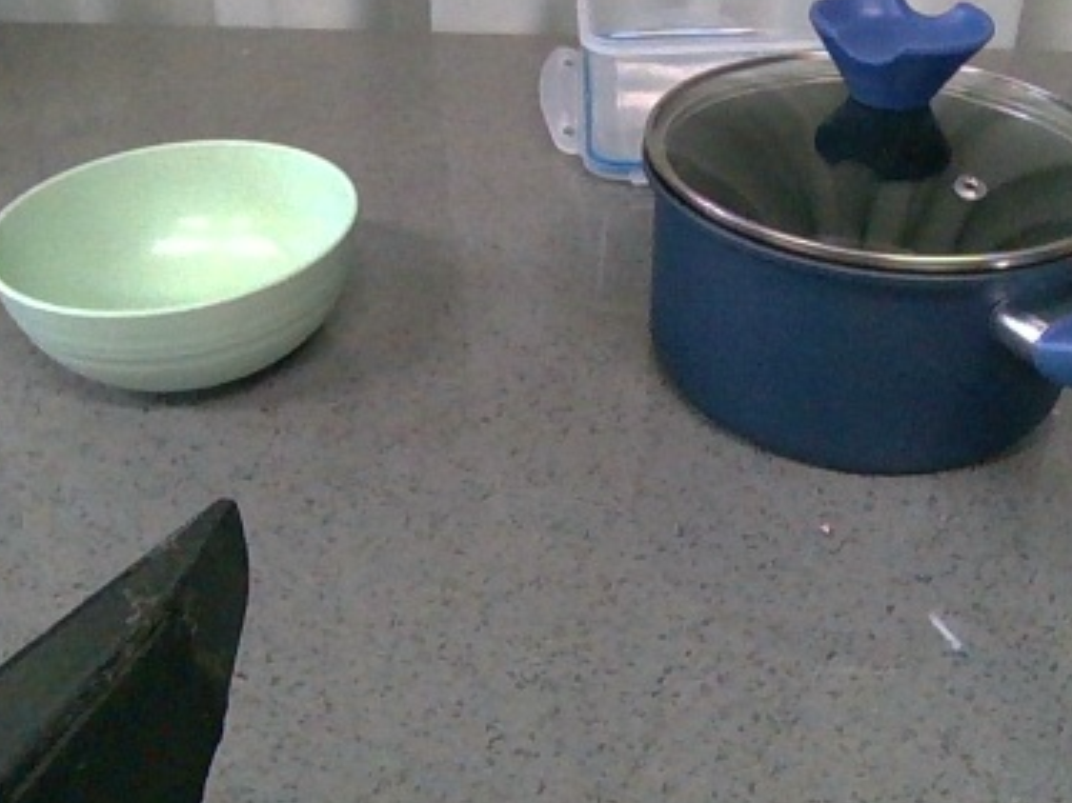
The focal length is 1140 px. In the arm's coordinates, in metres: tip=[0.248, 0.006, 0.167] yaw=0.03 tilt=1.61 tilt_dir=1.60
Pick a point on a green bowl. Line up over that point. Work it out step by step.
Green bowl: pixel (172, 261)
Spot straight below the gripper: below the image
Offset right in the image ≈ -0.194 m
Offset up in the image ≈ 0.352 m
Image right, in the arm's axes = (cos(yaw), sin(yaw)) = (cos(0.03), sin(0.03)) = (1.000, 0.030)
Image up, in the arm's axes = (-sin(yaw), cos(yaw)) = (-0.030, 1.000)
Move = offset right · image right + offset up · image up = -0.194 · (1.000, 0.030) + 0.352 · (-0.030, 1.000) = (-0.205, 0.346) m
New position = tip + move = (0.248, 0.006) + (-0.205, 0.346) = (0.043, 0.352) m
Length of the move = √((-0.205)² + 0.346²) = 0.402 m
Lined up already (within 0.02 m)? 0.402 ≥ 0.02, so no
